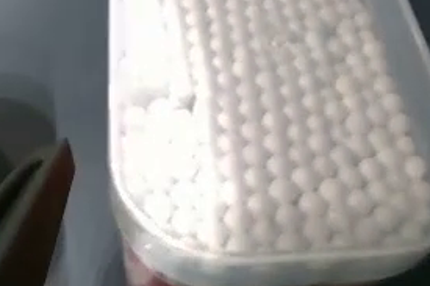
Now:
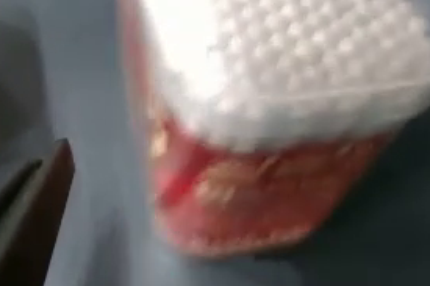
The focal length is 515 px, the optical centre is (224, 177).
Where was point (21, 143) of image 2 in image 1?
hidden
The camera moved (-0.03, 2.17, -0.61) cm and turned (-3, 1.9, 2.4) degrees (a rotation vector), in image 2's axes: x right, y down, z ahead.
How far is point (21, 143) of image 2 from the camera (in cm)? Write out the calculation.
Match in image 1: hidden, so can't triangulate
Estimated depth ≈ 15.9 cm
